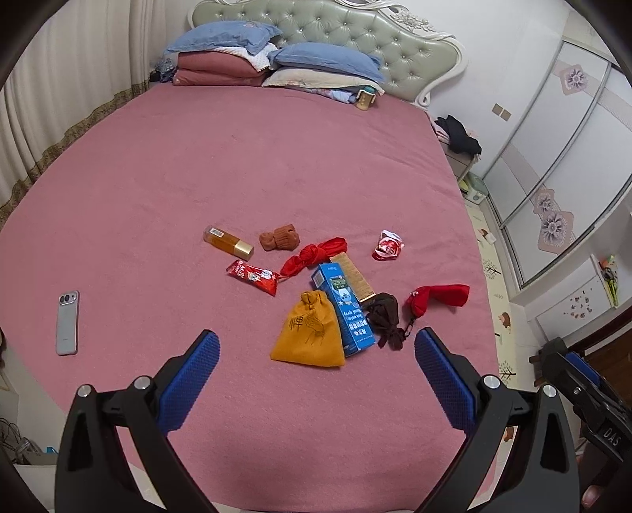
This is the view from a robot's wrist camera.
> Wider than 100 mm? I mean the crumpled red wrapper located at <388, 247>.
no
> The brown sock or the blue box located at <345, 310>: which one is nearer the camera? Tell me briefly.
The blue box is the nearer one.
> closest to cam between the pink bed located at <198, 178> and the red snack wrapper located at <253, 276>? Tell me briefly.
Looks like the red snack wrapper.
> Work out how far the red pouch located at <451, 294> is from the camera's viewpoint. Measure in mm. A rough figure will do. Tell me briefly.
It's roughly 486 mm from the lens.
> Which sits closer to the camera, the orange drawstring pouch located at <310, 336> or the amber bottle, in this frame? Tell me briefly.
The orange drawstring pouch is closest.
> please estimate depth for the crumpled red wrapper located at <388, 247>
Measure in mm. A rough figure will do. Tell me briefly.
Roughly 562 mm.
